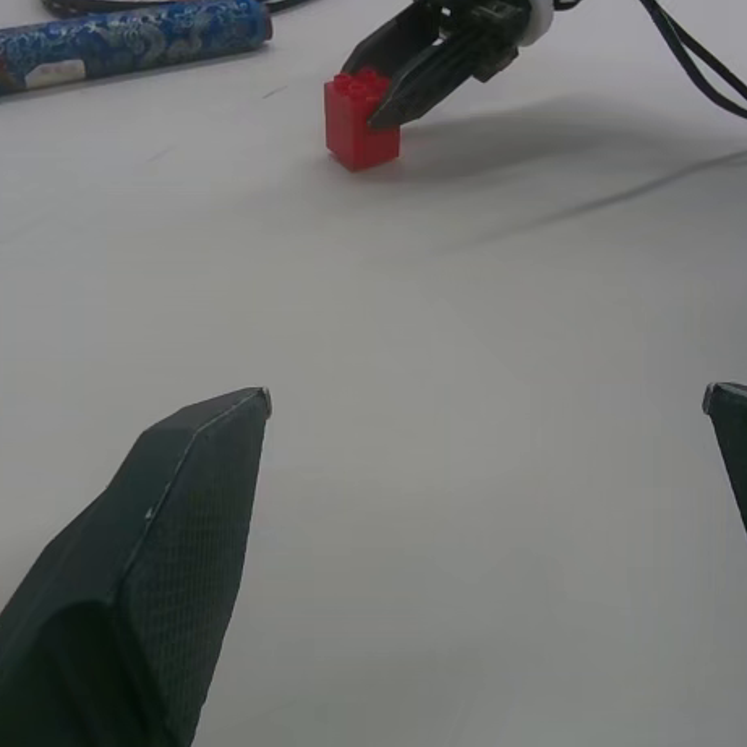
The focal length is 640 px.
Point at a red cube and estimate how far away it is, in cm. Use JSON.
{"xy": [362, 119], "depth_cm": 32.7}
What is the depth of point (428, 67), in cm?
31.6
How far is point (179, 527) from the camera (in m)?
0.067
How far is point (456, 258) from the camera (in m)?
0.283
